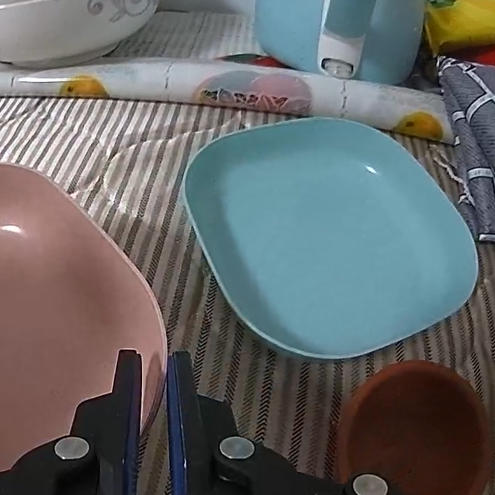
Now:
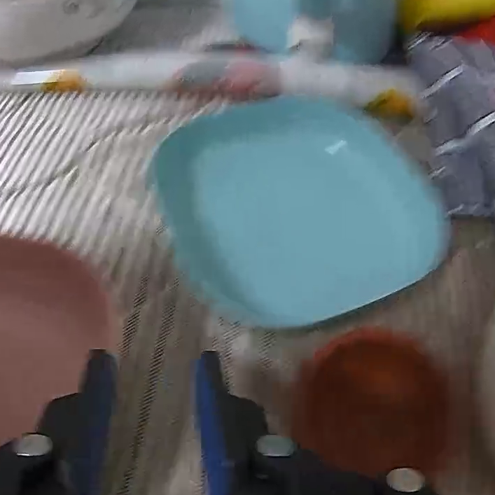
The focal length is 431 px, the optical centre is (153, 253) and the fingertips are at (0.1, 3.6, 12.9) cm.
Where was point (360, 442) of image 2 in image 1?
[397, 472]
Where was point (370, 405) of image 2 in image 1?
[406, 436]
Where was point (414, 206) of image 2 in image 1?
[447, 235]
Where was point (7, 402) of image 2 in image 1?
[24, 424]
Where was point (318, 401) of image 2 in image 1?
[360, 435]
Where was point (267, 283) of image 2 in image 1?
[302, 312]
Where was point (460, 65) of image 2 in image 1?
[488, 91]
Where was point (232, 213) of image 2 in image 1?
[265, 236]
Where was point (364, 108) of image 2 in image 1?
[391, 130]
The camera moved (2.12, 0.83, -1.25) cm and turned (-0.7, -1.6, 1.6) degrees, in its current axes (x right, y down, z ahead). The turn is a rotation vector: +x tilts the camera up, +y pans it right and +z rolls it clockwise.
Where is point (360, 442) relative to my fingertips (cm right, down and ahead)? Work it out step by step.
In image 1: (397, 472)
Lens distortion: too large to triangulate
Depth: about 15.2 cm
Right of the camera: about 8.6 cm
Down from the camera: about 7.8 cm
Offset = (right, down, depth) - fingertips = (8.6, 7.8, 15.2) - (0.1, 3.6, 12.9) = (8.5, 4.2, 2.3) cm
Would the fingertips close on that exact spot? no
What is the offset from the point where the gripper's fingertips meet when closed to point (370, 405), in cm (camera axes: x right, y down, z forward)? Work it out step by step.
In image 1: (406, 436)
Lens distortion: too large to triangulate
Depth: about 15.8 cm
Right of the camera: about 9.2 cm
Down from the camera: about 6.4 cm
Offset = (right, down, depth) - fingertips = (9.2, 6.4, 15.8) - (0.1, 3.6, 12.9) = (9.1, 2.8, 2.9) cm
Would the fingertips close on that exact spot? no
